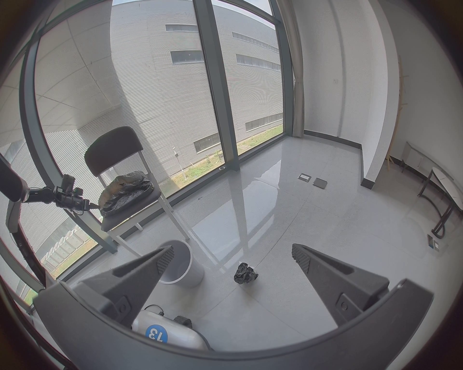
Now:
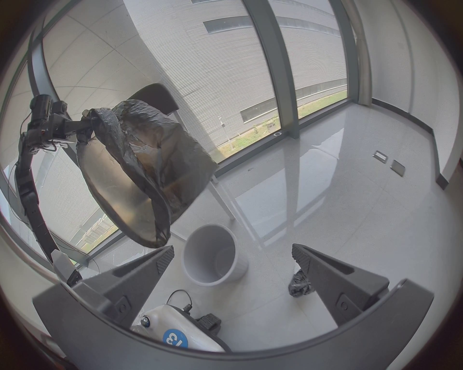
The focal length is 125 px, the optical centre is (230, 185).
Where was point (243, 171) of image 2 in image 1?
[195, 199]
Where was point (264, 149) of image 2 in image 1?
[212, 180]
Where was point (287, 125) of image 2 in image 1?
[229, 160]
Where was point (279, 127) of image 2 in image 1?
[224, 162]
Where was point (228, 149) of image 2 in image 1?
[181, 178]
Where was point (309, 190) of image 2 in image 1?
[246, 210]
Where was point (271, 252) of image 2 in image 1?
[221, 259]
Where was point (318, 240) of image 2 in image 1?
[255, 245]
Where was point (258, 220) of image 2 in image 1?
[209, 237]
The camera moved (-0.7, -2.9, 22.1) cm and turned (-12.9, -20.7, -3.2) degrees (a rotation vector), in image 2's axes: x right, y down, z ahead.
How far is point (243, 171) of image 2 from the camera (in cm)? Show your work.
Same point in image 1: (195, 199)
Lens distortion: small
Corrected for the turn = (195, 199) rotated by (12.9, 20.7, 3.2) degrees = (241, 170)
Parallax in x = 241 - 243 = -2 px, too small to triangulate
Depth by eye ≈ 99.9 cm
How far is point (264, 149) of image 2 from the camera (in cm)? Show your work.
Same point in image 1: (212, 180)
Lens distortion: small
Corrected for the turn = (212, 180) rotated by (12.9, 20.7, 3.2) degrees = (259, 151)
Parallax in x = 259 - 264 = -5 px, too small to triangulate
Depth by eye ≈ 107.9 cm
